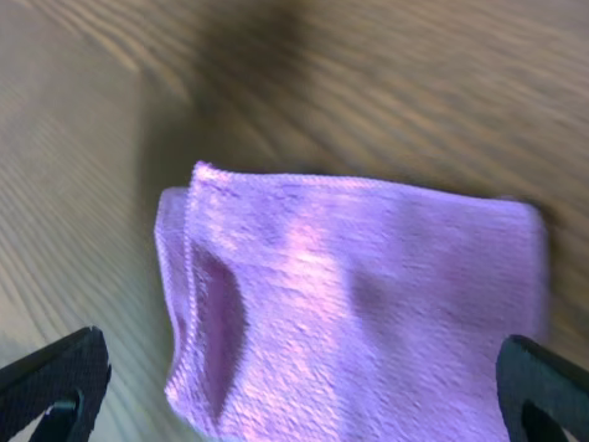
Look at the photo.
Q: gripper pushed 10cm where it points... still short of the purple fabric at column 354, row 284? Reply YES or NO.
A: NO
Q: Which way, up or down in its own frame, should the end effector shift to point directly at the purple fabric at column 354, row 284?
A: You'd move down.
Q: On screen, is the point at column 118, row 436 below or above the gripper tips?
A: The point at column 118, row 436 appears below the gripper tips in the shot.
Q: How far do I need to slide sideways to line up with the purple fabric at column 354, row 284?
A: Estimate: 0.9in to the right.
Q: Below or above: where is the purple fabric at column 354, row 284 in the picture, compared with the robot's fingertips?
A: The purple fabric at column 354, row 284 appears above the robot's fingertips in the picture.
